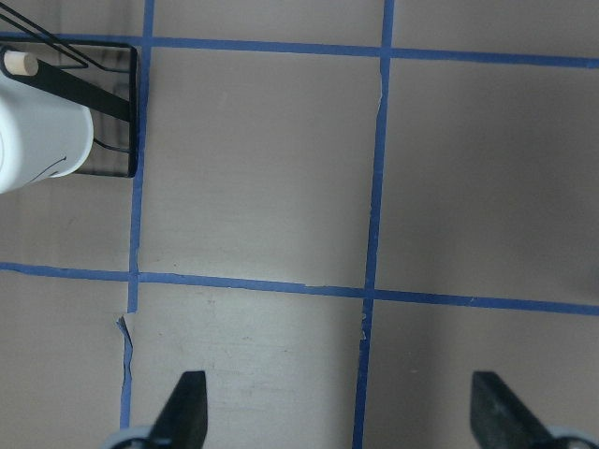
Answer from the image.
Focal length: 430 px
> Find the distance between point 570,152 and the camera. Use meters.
Roughly 0.420 m
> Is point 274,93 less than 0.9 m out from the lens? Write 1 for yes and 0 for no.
1
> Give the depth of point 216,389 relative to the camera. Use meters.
Roughly 0.444 m
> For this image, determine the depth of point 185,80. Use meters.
Roughly 0.437 m
